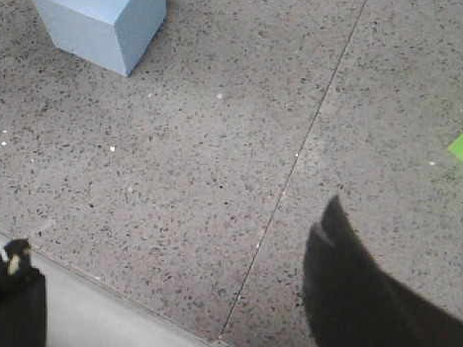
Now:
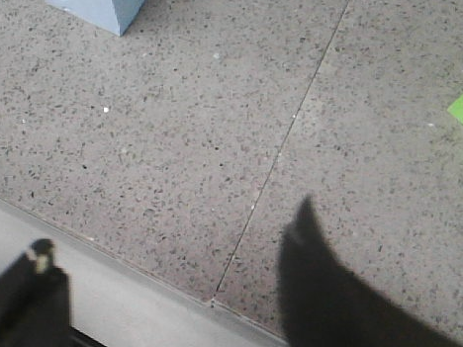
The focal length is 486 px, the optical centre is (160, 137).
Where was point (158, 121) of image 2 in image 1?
[164, 159]
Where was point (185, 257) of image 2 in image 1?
[191, 297]
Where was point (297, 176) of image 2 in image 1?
[301, 215]
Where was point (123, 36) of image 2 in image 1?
[129, 77]
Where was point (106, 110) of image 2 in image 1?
[112, 149]
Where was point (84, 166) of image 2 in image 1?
[91, 205]
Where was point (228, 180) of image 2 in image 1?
[232, 218]
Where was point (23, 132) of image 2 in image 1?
[31, 172]
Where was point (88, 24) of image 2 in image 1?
[95, 66]
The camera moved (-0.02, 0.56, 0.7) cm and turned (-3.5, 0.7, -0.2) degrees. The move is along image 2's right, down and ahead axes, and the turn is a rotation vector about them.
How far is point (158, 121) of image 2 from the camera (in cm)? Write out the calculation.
In image 1: (164, 159)
Lens distortion: small
Without the rotation = (164, 159) rotated by (3.5, -0.7, 0.2) degrees = (158, 129)
Disparity in y = 129 - 121 = 8 px, too small to triangulate
Estimated depth ~ 30.5 cm
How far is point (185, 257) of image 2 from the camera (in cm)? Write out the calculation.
In image 1: (191, 297)
Lens distortion: small
Without the rotation = (191, 297) rotated by (3.5, -0.7, 0.2) degrees = (184, 265)
Disparity in y = 265 - 257 = 8 px, too small to triangulate
Estimated depth ~ 27.5 cm
